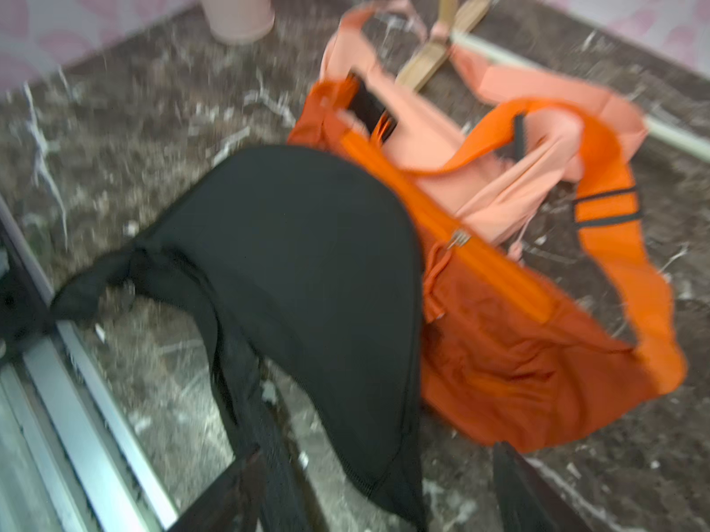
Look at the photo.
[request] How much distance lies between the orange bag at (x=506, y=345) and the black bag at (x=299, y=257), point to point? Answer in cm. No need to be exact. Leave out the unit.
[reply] 15
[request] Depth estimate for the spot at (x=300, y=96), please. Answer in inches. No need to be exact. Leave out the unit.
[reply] 15
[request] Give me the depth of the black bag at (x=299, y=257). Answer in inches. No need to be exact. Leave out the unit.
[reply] 9
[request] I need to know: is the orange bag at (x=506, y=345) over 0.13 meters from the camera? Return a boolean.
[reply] True
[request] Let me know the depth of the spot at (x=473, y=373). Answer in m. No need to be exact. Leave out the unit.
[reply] 0.21
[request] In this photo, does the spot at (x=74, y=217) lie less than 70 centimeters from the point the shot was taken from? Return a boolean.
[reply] True
